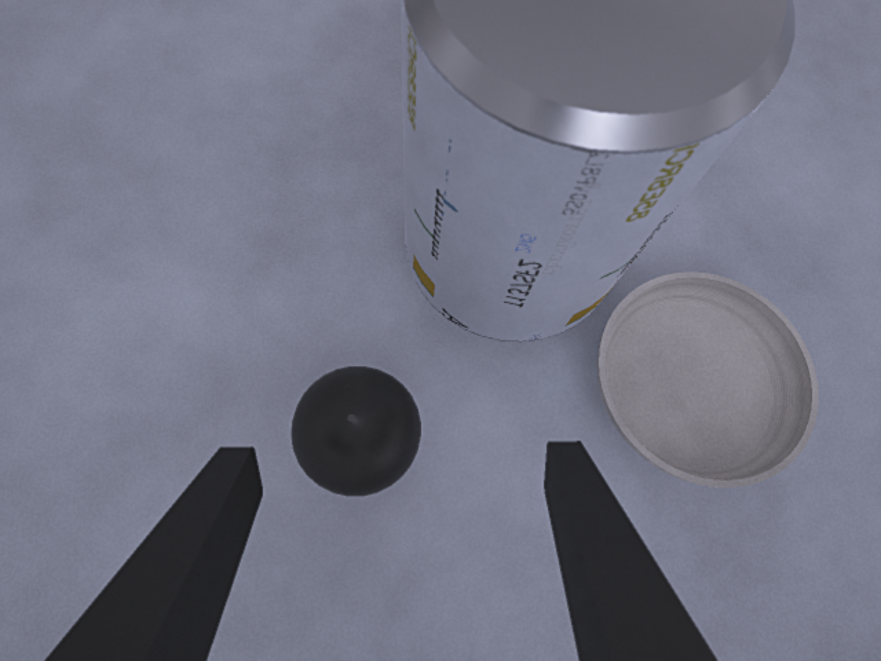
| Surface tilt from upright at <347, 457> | 56 deg |
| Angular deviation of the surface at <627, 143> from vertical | 43 deg |
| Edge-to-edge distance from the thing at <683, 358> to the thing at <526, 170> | 5 mm |
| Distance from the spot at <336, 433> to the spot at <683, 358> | 117 mm |
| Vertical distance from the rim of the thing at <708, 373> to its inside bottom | 12 mm |
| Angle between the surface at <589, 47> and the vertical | 90 deg |
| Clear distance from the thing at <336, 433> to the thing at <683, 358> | 56 mm |
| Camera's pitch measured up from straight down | 19 deg |
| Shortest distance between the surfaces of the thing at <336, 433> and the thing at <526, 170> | 29 mm |
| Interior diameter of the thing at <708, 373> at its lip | 64 mm |
